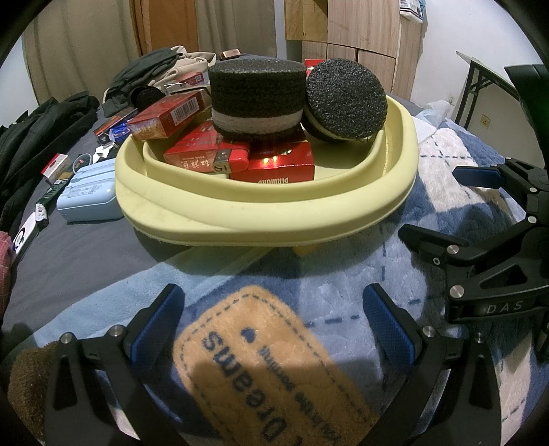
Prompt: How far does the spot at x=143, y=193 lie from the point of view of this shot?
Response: I'd estimate 0.101 m.

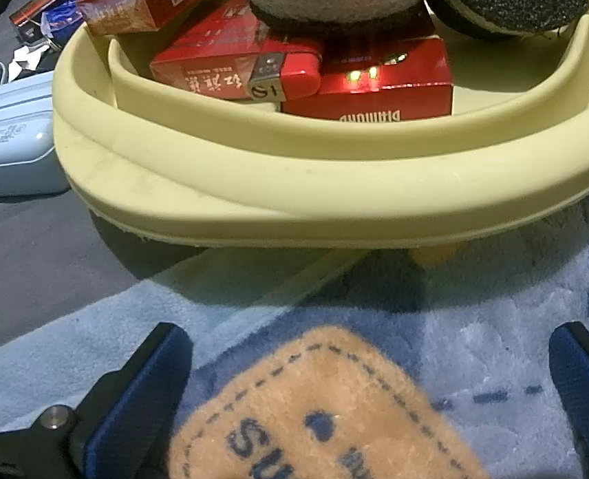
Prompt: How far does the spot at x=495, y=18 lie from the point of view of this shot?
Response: I'd estimate 0.125 m.

